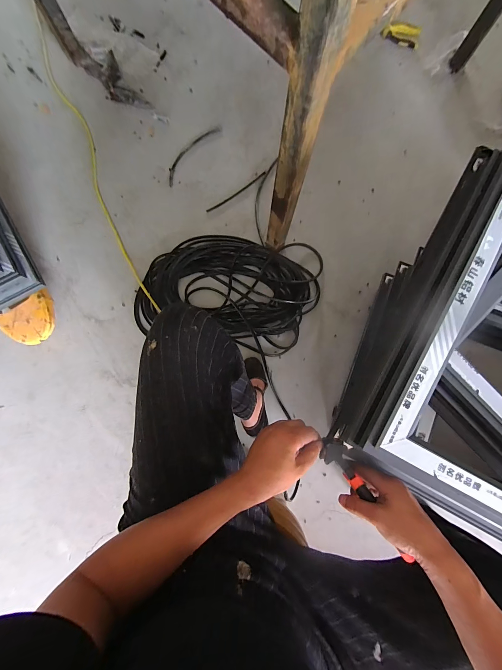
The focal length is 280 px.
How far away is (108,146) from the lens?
3.217 ft

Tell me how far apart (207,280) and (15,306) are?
571 millimetres

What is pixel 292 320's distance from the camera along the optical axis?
2.949 ft

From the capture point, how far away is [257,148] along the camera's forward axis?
3.227ft

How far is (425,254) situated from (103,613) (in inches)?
24.34

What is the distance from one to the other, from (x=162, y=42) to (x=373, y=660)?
1.660 meters

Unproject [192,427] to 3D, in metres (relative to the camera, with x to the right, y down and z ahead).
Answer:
(-0.078, 0.126, 0.363)

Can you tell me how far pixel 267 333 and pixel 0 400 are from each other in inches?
33.68

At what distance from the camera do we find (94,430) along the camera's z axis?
2.853 feet

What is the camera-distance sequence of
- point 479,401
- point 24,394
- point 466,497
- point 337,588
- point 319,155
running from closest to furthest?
point 466,497, point 337,588, point 479,401, point 24,394, point 319,155

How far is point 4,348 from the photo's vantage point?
862 mm

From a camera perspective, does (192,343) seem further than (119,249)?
No

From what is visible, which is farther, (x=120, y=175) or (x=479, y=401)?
(x=120, y=175)

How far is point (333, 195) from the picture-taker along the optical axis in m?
0.972

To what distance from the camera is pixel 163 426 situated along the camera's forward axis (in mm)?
357

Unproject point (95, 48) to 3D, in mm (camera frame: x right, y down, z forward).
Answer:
(-518, -955, 1013)

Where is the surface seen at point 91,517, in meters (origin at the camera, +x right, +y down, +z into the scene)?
(-0.516, 0.600, 0.868)

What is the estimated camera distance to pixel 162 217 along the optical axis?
0.943m

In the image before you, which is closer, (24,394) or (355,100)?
(24,394)

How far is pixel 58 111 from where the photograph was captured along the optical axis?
38.89 inches

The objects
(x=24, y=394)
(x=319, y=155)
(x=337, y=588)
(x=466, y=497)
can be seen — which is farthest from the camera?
(x=319, y=155)

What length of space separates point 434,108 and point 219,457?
133.9 centimetres

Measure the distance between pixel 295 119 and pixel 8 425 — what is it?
1.106 m
